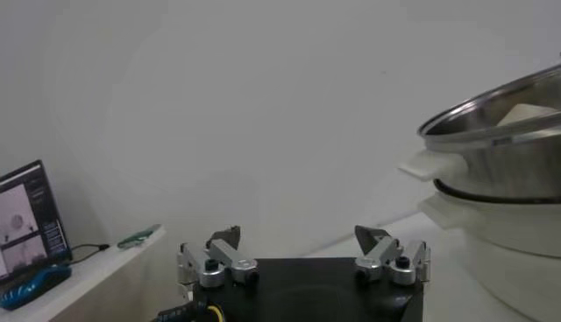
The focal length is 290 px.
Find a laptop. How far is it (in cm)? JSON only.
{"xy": [24, 210], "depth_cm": 67.6}
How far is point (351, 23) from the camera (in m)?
0.62
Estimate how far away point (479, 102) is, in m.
0.44
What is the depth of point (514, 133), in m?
0.24
